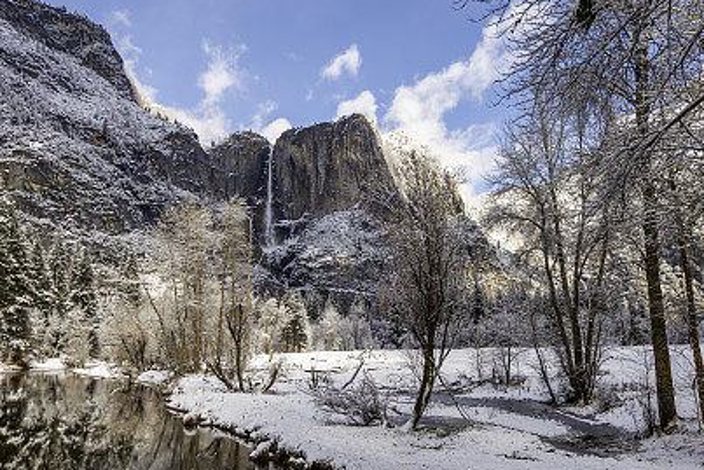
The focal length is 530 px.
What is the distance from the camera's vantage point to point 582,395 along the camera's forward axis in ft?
57.9

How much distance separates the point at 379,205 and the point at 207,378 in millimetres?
18703

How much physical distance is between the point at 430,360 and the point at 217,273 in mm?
15829

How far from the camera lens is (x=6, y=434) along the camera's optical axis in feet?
53.1

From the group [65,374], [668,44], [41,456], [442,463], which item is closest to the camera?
[668,44]

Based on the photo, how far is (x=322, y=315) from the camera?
7922cm

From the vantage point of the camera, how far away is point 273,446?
1348 cm

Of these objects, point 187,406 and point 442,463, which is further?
point 187,406

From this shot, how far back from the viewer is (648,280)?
1261 cm

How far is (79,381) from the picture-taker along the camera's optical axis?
121 ft

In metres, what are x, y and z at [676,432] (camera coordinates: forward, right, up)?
(12.20, 8.06, -4.89)

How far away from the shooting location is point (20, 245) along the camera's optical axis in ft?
132

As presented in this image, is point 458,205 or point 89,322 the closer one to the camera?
point 458,205

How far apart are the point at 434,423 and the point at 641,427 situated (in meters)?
5.71

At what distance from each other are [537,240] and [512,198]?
1788 millimetres

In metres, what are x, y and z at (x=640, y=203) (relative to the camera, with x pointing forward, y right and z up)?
(7.23, 4.08, 0.42)

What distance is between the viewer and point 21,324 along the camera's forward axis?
4154 centimetres

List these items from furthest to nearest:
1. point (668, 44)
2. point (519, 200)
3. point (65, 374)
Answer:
point (65, 374) > point (519, 200) > point (668, 44)

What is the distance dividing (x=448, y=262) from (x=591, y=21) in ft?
33.2

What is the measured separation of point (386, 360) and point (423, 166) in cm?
3115

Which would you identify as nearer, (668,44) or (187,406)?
(668,44)

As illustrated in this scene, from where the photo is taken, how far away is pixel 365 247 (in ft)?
51.9

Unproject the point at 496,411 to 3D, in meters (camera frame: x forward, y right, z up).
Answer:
(17.27, 4.99, -6.01)
